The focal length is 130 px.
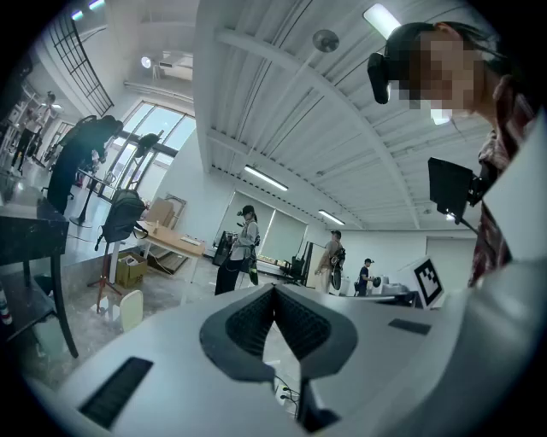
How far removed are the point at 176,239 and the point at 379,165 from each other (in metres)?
3.326

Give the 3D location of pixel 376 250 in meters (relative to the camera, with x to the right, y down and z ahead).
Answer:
(3.501, 1.039, 3.610)

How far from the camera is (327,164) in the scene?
2.342 metres

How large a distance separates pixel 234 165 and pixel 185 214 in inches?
88.21

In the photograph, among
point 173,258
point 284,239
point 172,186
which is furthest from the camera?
point 284,239

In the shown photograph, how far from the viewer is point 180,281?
1834 millimetres

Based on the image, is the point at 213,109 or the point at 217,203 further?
the point at 217,203

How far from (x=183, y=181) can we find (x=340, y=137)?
4476 mm

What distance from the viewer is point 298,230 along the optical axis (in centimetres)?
537.8

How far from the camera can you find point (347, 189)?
2.833 metres

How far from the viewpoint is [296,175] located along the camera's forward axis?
120.11 inches

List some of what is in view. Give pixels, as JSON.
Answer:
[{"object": "lid", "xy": [130, 308]}]

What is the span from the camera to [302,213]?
5.537m

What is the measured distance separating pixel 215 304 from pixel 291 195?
447.6 centimetres

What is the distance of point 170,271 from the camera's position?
185.8 centimetres

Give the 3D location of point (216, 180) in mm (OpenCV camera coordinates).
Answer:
(-1913, -1354, 4149)

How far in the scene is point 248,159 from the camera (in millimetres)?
2853

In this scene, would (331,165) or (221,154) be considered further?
(221,154)
